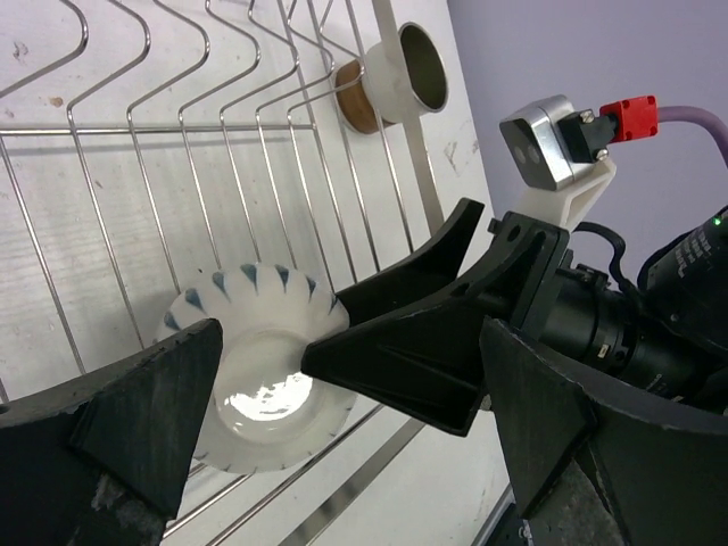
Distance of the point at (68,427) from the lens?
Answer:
The estimated depth of the point at (68,427) from the camera is 7.6 centimeters.
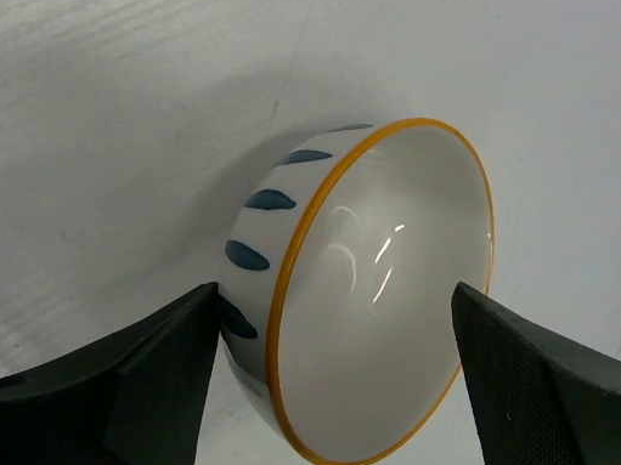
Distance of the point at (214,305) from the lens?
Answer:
The estimated depth of the point at (214,305) from the camera is 14.1 centimeters.
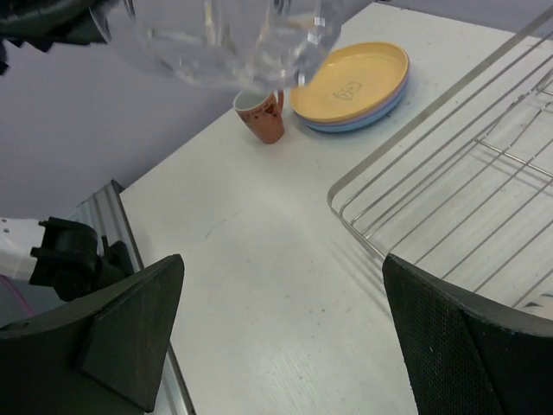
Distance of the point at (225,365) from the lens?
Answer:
The estimated depth of the point at (225,365) from the camera is 40.4 centimeters.
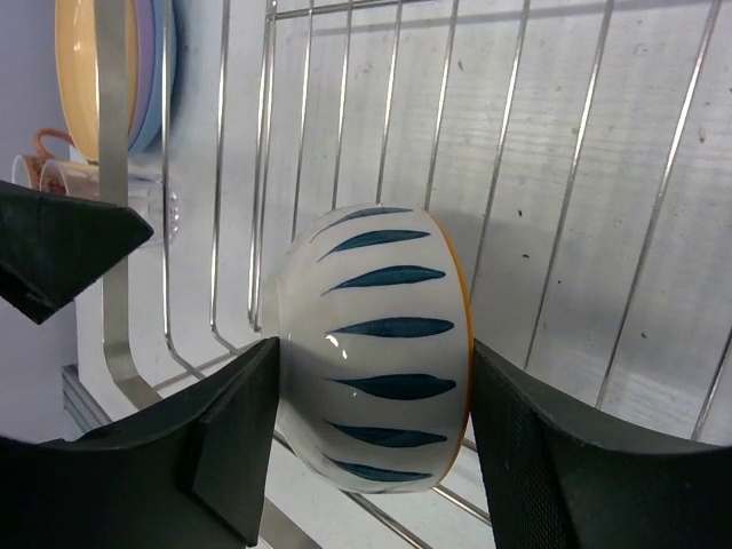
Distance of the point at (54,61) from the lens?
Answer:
The estimated depth of the point at (54,61) from the camera is 57.6 centimeters.
